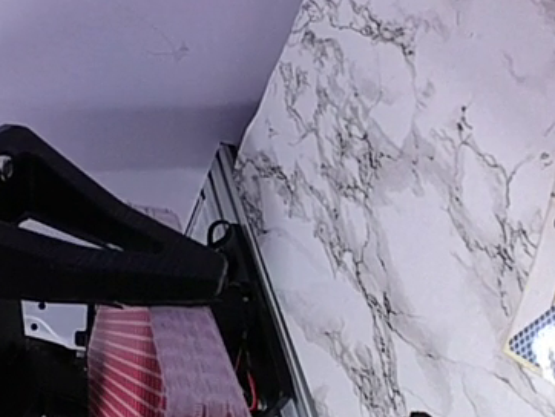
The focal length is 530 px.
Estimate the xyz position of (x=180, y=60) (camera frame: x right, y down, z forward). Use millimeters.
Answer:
(-101, -155, 533)

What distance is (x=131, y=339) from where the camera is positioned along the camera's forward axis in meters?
0.116

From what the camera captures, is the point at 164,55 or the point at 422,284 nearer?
the point at 422,284

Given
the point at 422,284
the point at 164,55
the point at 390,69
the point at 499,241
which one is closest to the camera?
the point at 499,241

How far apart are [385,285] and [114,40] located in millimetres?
365

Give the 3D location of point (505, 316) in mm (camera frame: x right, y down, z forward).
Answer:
(109, 51, 233)

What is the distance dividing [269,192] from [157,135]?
0.187 metres

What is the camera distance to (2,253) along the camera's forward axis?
0.096 m

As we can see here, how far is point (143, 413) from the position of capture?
3.79 inches

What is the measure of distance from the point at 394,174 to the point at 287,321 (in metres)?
0.160

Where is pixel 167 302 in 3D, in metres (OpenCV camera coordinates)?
(-0.023, 0.020, 0.110)

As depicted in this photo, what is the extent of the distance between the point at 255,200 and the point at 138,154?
0.603ft

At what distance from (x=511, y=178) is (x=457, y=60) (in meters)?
0.080

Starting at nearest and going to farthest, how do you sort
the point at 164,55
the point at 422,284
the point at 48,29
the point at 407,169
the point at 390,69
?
the point at 422,284 < the point at 407,169 < the point at 390,69 < the point at 48,29 < the point at 164,55

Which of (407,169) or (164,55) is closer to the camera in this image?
(407,169)

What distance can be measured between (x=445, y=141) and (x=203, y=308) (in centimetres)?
21.4

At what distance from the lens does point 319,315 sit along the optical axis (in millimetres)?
378

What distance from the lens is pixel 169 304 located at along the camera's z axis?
110 millimetres

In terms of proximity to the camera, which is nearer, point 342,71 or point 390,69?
point 390,69

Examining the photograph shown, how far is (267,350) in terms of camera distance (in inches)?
16.76

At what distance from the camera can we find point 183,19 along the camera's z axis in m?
0.501

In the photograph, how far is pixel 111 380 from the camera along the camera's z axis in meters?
0.127

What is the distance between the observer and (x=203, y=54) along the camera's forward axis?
534 mm
